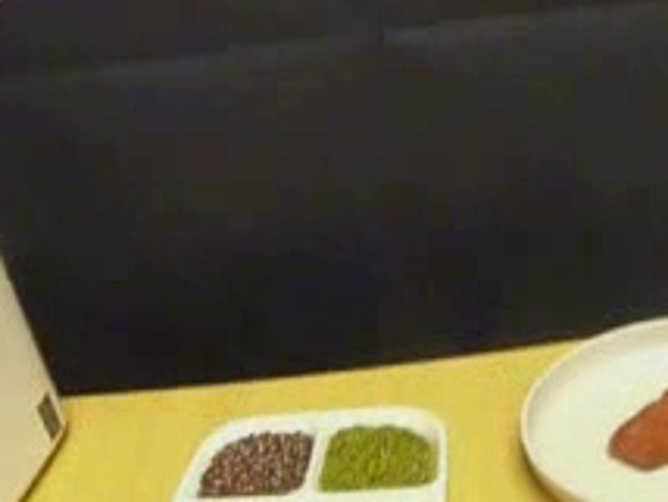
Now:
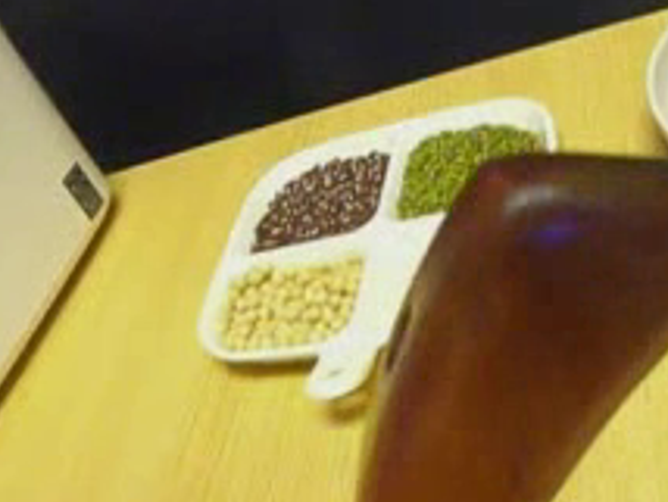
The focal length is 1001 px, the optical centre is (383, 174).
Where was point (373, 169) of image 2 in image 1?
[299, 446]
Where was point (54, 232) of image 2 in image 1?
[25, 448]
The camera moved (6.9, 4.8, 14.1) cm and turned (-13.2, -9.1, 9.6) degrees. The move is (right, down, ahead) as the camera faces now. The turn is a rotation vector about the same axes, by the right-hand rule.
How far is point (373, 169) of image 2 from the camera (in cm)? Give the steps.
In image 1: (299, 446)
Lens distortion: too large to triangulate
Depth ≈ 47.4 cm
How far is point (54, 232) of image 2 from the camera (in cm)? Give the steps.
In image 1: (25, 448)
Lens distortion: too large to triangulate
Depth ≈ 51.5 cm
